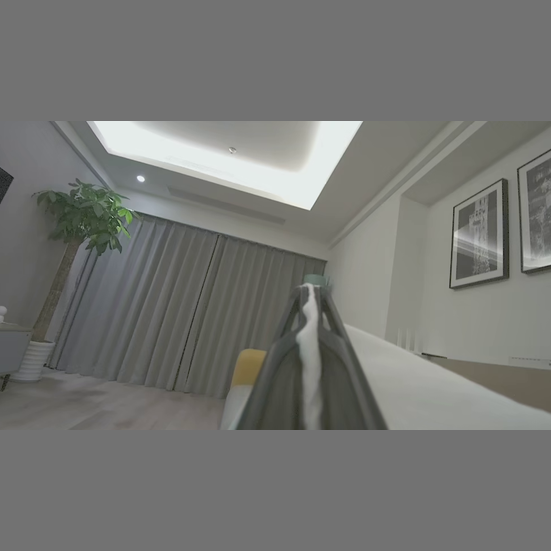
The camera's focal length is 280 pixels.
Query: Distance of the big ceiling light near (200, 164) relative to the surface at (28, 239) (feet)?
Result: Estimated: 5.5 ft.
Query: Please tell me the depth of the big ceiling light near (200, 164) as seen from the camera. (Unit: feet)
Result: It's roughly 10.1 ft from the lens.
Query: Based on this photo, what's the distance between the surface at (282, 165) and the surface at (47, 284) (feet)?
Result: Estimated: 8.6 ft.
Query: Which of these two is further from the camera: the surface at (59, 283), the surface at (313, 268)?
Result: The surface at (313, 268) is the farther one.
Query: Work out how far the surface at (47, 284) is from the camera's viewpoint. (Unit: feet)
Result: Around 9.7 ft.
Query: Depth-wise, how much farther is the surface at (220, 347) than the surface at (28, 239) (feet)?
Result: Looks like 3.2 ft.
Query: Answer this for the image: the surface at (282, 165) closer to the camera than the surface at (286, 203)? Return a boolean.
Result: True
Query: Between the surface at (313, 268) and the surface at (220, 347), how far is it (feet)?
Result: Just about 5.3 ft.
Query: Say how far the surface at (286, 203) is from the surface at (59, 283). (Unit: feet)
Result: approx 7.8 ft
